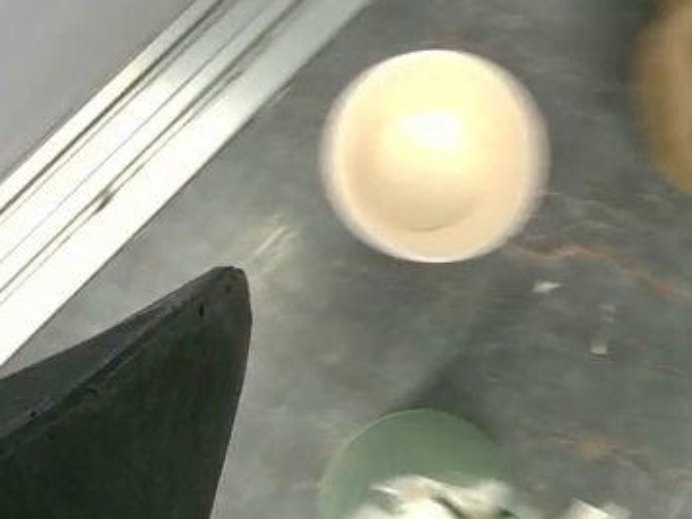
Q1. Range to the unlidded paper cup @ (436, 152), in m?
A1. 0.356

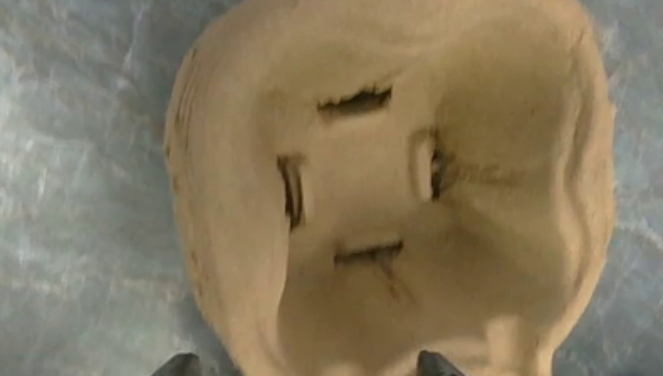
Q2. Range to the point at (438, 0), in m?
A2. 0.166

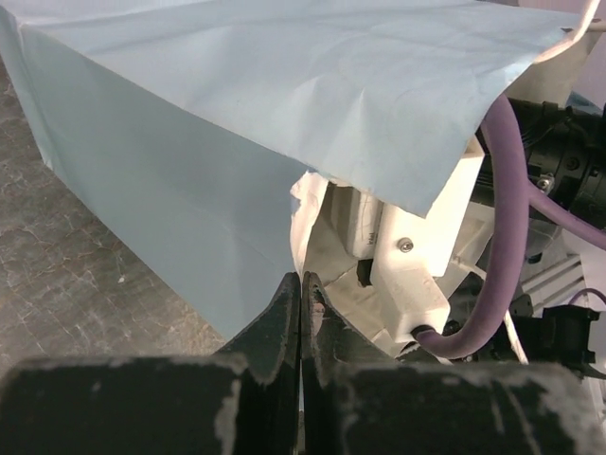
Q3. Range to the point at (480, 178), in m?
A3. 0.192

